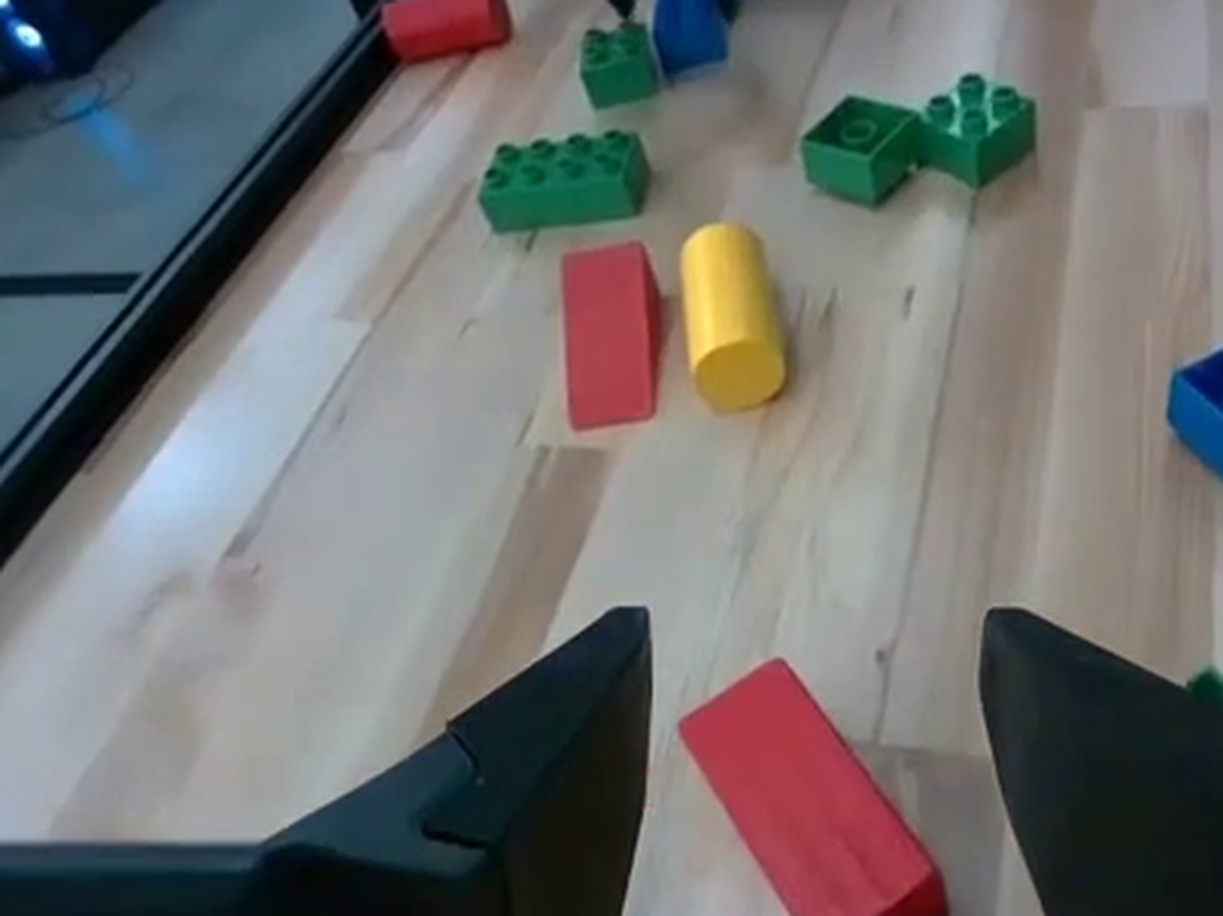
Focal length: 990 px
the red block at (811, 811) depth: 20.5 centimetres
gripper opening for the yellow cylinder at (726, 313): 3.0 centimetres
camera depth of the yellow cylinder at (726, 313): 30.7 centimetres
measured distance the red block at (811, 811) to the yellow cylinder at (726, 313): 16.0 centimetres
